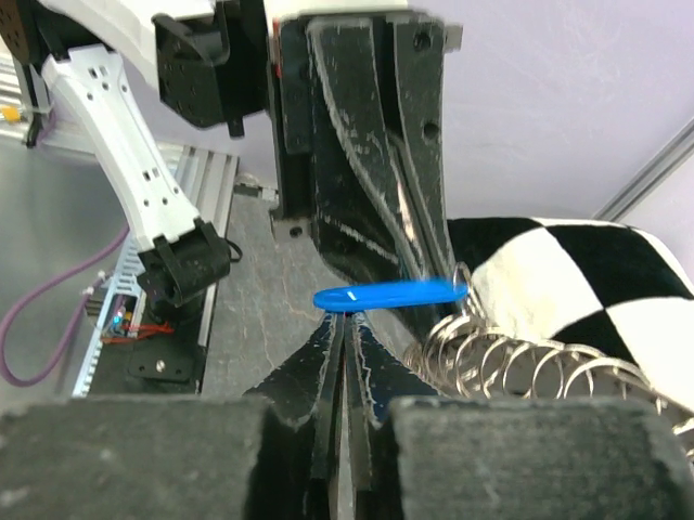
Q1. The spot at 612,51 and the spot at 73,151: distance in centimeters? Roughly is fine.
A1. 81 centimeters

Q2. The spot at 50,369 and the spot at 451,432: distance in centimeters? Roughly is fine.
A2. 59 centimeters

Q3. The spot at 422,352 and the spot at 561,315: distance in centimeters? Roughly is fine.
A3. 52 centimeters

Q4. Which object has the greater depth, the spot at 422,352 or the spot at 50,369?
A4. the spot at 50,369

Q5. farther from camera: the spot at 73,151 or the spot at 451,432?
A5. the spot at 73,151

Q6. distance from camera to the spot at 612,51 in centimeters? Roughly is fine.
A6. 67 centimeters

